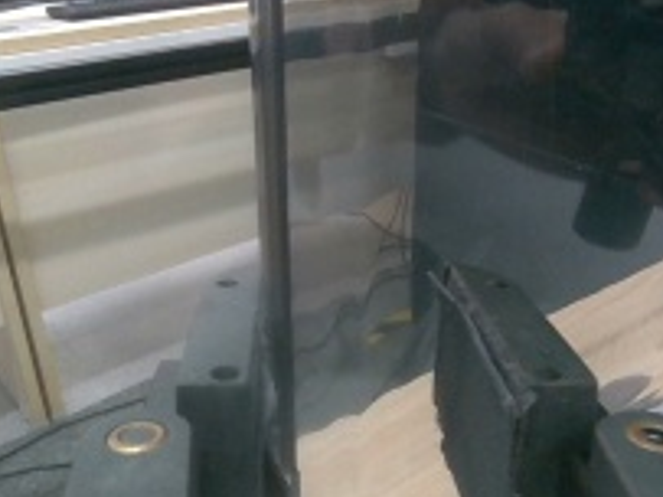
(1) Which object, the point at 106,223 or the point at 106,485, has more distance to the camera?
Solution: The point at 106,223 is further.
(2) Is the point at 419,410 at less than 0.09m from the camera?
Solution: no
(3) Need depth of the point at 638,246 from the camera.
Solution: It's roughly 0.171m from the lens.
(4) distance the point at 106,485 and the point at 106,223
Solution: About 1.346m, straight-line.
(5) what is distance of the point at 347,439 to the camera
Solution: Estimated at 0.116m.
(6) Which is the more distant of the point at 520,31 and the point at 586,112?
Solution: Farther: the point at 586,112
